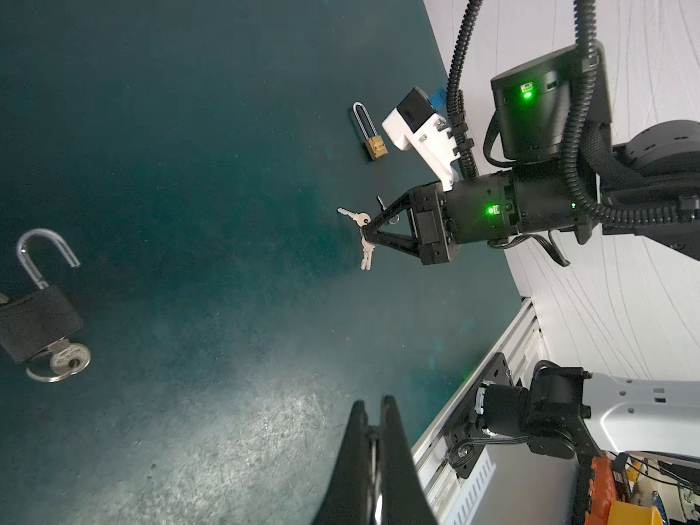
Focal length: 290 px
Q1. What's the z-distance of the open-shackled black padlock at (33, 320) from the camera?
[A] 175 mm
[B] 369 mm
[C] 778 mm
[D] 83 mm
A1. [A] 175 mm

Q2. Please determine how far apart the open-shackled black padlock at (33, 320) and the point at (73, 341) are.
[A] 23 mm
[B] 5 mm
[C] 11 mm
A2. [A] 23 mm

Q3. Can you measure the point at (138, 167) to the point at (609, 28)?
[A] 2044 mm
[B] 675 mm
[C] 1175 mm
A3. [B] 675 mm

